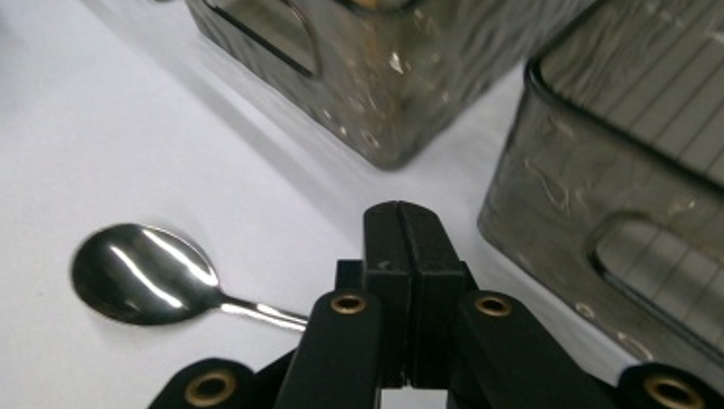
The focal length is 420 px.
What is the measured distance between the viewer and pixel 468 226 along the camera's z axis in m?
0.161

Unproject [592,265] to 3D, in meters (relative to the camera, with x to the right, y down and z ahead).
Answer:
(0.063, 0.017, 0.117)

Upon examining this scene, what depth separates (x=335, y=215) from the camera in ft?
0.555

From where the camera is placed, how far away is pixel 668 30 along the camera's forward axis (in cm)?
20.0

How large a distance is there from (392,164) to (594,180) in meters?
0.087

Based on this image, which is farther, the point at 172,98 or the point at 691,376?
the point at 172,98

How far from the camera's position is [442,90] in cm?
16.0

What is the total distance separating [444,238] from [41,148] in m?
0.212

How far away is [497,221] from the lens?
0.142m

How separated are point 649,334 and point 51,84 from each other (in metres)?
0.289

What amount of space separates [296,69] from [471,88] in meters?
0.073

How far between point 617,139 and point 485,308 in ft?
0.149

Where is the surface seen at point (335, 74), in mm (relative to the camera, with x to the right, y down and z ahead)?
(-9, -45, 148)

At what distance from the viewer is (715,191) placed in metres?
0.077

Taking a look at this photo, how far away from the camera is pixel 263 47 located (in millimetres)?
177

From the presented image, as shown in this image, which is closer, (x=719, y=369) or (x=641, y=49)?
(x=719, y=369)

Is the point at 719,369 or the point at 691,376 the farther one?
the point at 719,369

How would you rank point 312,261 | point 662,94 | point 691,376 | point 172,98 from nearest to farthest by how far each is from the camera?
1. point 691,376
2. point 312,261
3. point 662,94
4. point 172,98

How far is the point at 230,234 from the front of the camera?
0.169 meters

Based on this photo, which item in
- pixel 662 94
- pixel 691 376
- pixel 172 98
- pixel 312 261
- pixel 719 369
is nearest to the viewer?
pixel 691 376

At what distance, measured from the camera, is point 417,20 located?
0.386 feet

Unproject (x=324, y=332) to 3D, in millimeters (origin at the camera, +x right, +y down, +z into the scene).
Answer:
(-6, 19, 62)

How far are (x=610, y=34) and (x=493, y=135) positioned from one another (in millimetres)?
62
